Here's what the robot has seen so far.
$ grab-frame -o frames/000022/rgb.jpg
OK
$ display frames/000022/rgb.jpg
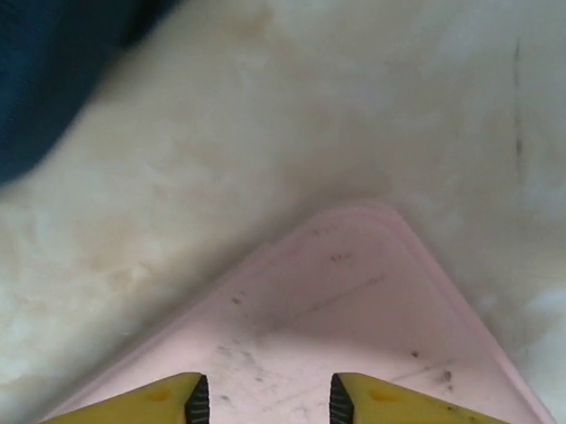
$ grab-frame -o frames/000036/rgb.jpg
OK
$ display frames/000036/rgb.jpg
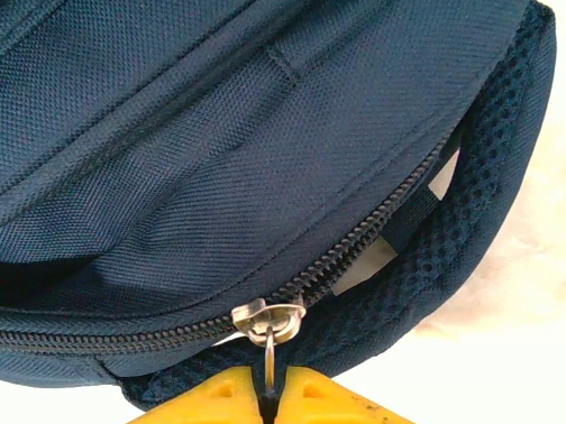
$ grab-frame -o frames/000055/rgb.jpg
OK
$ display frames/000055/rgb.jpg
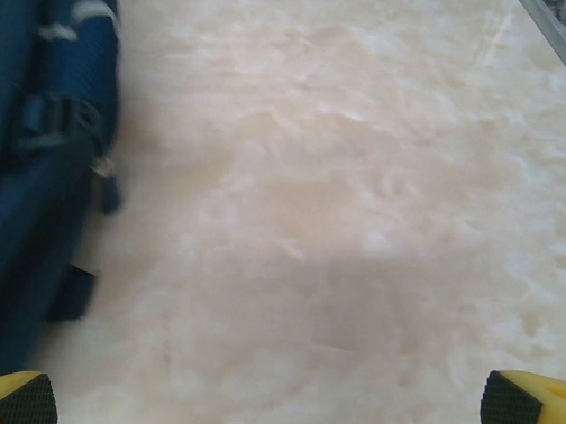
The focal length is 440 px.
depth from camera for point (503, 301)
248 mm.
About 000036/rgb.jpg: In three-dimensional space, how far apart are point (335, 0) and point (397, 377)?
136 mm.
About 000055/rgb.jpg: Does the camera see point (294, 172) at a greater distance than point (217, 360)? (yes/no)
Yes.
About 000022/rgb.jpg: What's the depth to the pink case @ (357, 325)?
133 mm.
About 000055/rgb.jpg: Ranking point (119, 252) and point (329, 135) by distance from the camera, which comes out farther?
Point (329, 135).
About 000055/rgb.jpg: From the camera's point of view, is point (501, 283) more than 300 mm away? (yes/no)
No.
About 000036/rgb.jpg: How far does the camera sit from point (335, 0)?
85 mm.
